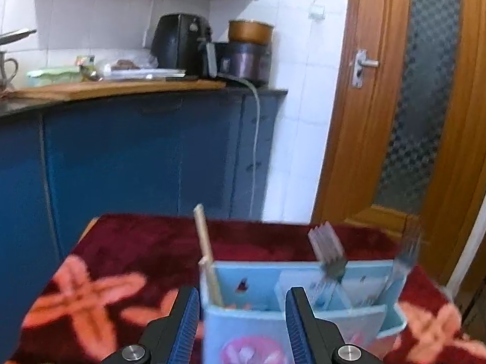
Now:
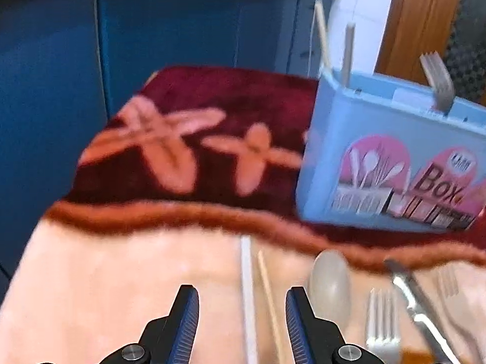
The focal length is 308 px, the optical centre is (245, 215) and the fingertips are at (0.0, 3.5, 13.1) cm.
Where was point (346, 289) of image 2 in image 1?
out of view
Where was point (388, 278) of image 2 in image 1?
out of view
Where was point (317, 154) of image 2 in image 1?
[204, 345]
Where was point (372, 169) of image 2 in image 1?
[250, 358]
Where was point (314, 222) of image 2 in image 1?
out of view
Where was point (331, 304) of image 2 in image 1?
out of view
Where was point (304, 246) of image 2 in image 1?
out of view
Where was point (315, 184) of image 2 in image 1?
out of view
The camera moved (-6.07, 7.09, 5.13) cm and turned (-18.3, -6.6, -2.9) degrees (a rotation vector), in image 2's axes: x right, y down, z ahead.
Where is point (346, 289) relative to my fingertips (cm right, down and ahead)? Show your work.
In image 1: out of view, so can't triangulate
Depth by eye: about 18.0 cm
Right of the camera: about 6.3 cm
Down from the camera: about 4.6 cm
Offset = (right, down, depth) - fingertips = (6.3, 4.6, 18.0) - (0.0, 3.5, 13.1) = (6.3, 1.1, 4.9) cm
Between the fingers? no
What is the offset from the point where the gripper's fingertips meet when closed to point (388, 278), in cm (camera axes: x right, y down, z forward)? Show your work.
In image 1: out of view, so can't triangulate
Depth by eye: about 19.9 cm
Right of the camera: about 10.3 cm
Down from the camera: about 4.5 cm
Offset = (right, down, depth) - fingertips = (10.3, 4.5, 19.9) - (0.0, 3.5, 13.1) = (10.3, 1.0, 6.8) cm
Between the fingers? no
